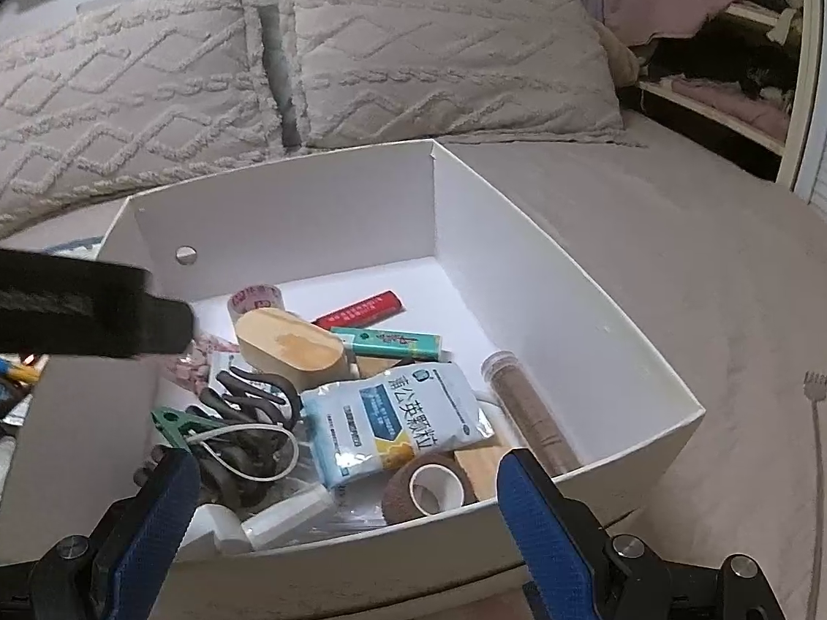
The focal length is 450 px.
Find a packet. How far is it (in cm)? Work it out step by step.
Pixel: (365, 427)
Endpoints: (310, 441), (473, 394)
Size in the image = sqrt((473 - 310)^2 + (441 - 394)^2) = 170 px
Actual size: about 9.4 cm
Depth = focal length * actual size / size in the image = 450 * 9.4 / 170 = 24.9 cm
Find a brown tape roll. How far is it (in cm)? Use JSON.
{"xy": [397, 503], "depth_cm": 20.6}
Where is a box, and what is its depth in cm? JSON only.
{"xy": [344, 226], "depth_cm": 38.4}
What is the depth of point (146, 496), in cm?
8.8
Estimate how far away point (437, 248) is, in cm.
40.4
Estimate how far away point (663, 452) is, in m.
0.129
